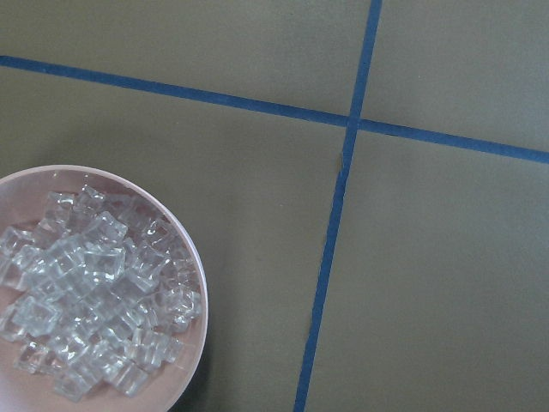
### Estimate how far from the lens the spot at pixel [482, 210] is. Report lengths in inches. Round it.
The spot at pixel [482, 210] sits about 14 inches away.

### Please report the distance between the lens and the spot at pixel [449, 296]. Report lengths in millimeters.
366 millimeters from the camera.

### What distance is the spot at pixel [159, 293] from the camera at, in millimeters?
Depth: 315 millimeters.

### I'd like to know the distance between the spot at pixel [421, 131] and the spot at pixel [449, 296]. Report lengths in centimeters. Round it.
~15 centimeters

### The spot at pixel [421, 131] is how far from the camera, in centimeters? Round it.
The camera is 36 centimeters from the spot at pixel [421, 131].

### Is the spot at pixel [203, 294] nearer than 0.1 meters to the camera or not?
no

